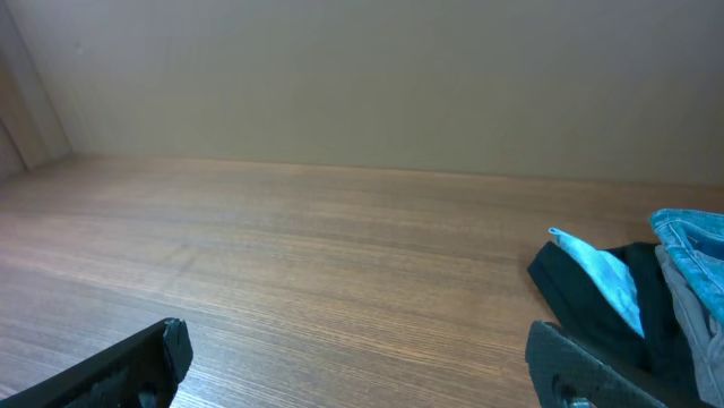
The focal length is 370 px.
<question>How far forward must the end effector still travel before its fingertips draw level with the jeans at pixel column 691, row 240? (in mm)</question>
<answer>234</answer>
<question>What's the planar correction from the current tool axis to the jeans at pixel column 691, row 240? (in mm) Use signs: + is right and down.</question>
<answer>[320, 108]</answer>
